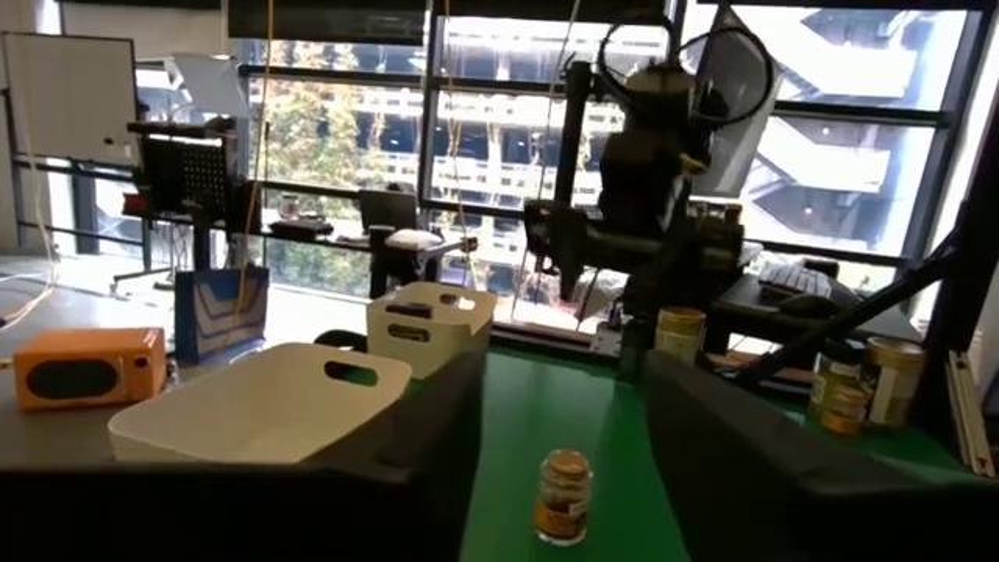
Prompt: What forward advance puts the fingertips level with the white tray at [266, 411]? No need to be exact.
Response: Roughly 297 mm ahead of the tips.

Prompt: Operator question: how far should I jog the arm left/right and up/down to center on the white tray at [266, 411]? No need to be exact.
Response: 230 mm left and 210 mm down, roughly.

